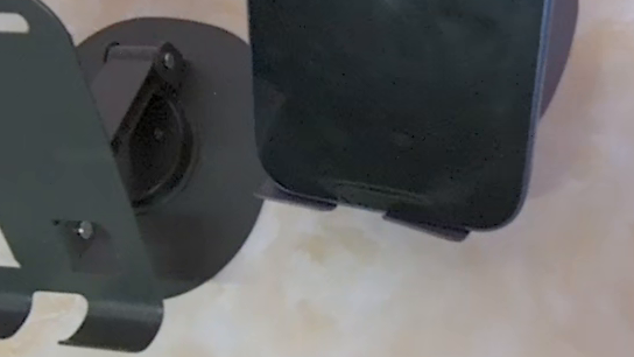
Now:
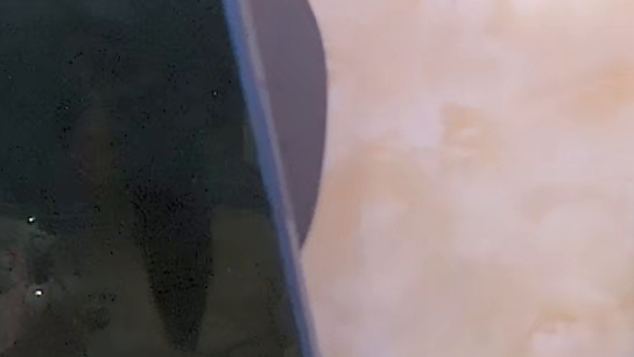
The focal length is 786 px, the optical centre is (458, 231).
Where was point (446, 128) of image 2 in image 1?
out of view
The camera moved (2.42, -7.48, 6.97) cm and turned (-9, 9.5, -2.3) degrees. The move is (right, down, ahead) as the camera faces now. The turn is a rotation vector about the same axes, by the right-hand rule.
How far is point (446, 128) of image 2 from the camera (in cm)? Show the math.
Match in image 1: out of view, so can't triangulate
Depth: about 14.7 cm
